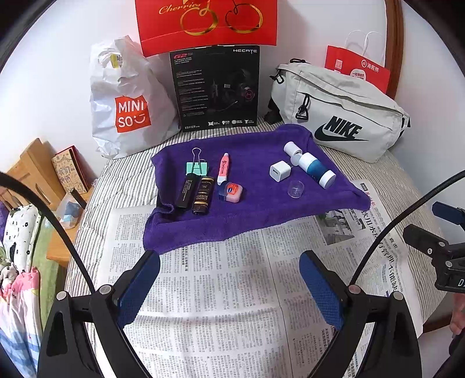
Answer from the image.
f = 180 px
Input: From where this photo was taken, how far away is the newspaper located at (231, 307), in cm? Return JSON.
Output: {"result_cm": 19.5}
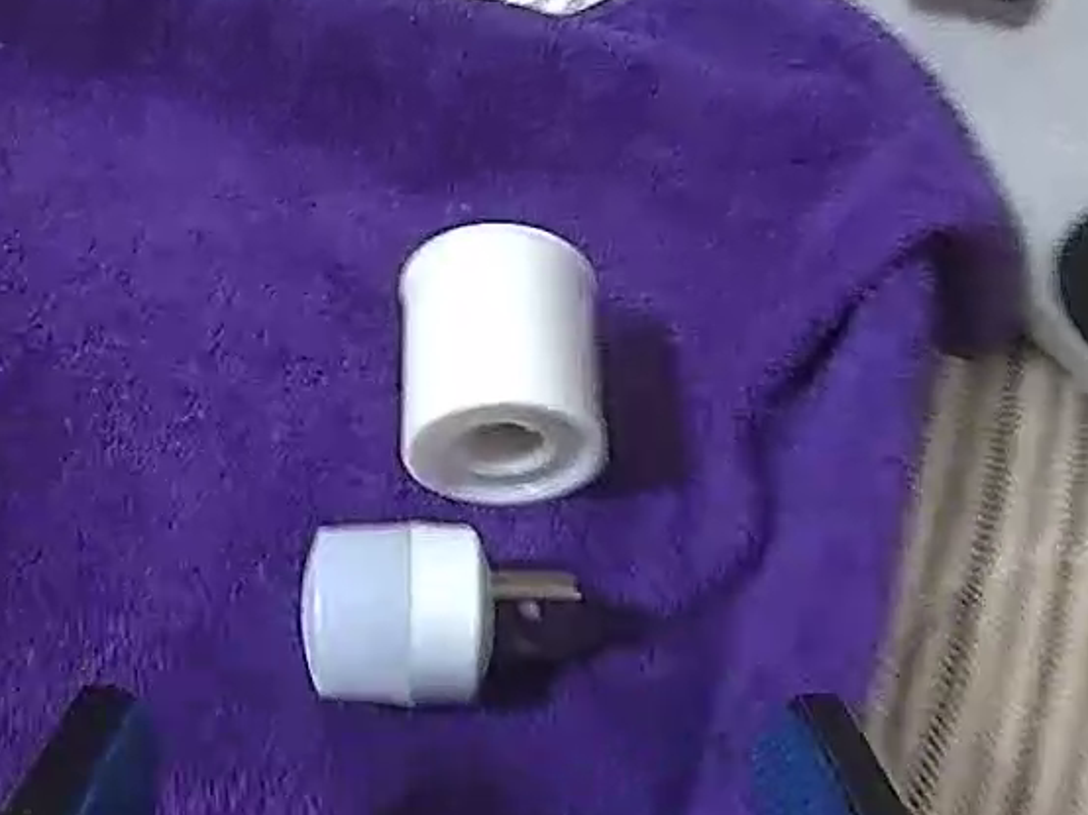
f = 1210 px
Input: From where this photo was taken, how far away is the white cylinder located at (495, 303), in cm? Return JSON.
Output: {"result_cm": 17.0}
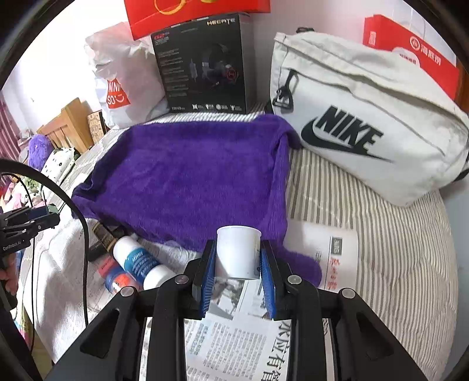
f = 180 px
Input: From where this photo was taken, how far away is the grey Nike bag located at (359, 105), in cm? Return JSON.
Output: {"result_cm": 17.0}
